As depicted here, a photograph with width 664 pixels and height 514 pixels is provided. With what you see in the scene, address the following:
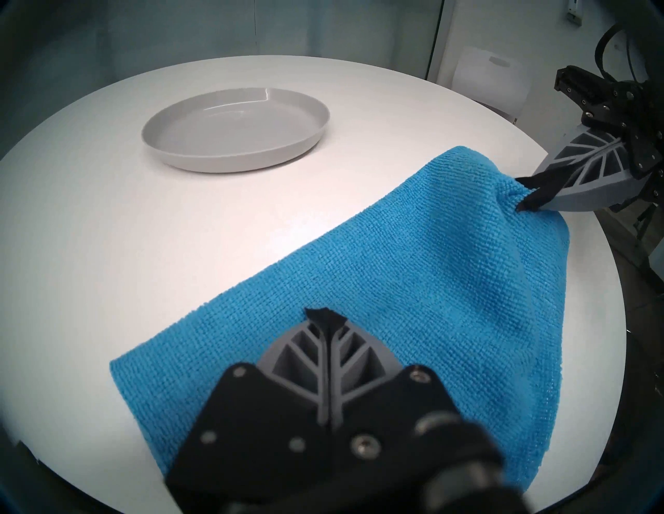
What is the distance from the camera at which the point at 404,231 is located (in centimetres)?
15.9

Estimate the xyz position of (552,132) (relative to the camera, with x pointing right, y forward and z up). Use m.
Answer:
(1.339, 1.258, 0.736)

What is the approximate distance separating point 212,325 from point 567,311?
203 millimetres

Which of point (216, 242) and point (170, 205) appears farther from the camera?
point (170, 205)

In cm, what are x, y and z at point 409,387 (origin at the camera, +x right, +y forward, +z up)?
(2.1, 6.4, -3.5)

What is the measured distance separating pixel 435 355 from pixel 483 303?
3.8 centimetres

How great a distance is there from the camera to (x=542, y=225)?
118 mm

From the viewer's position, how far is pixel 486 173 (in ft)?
0.402

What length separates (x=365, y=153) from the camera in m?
0.239

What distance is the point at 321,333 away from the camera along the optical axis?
0.099 m

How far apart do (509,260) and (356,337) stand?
0.271ft

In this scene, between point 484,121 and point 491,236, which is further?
point 484,121

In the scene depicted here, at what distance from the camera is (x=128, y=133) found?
25.1 centimetres

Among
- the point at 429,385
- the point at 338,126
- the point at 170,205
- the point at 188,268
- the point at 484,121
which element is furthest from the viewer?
the point at 484,121

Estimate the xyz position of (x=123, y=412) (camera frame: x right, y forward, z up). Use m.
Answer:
(-0.086, 0.085, -0.066)

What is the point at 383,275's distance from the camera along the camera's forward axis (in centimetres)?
14.1

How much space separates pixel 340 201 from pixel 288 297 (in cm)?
8.9

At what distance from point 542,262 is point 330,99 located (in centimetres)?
33.8

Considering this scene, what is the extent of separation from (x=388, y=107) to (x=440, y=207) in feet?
0.871

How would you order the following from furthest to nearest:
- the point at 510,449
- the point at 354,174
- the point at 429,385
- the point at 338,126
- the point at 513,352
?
the point at 338,126
the point at 354,174
the point at 513,352
the point at 510,449
the point at 429,385

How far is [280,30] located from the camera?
75.8cm

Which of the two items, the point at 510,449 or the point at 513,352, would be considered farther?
the point at 513,352

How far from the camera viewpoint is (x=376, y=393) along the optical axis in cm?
6.3
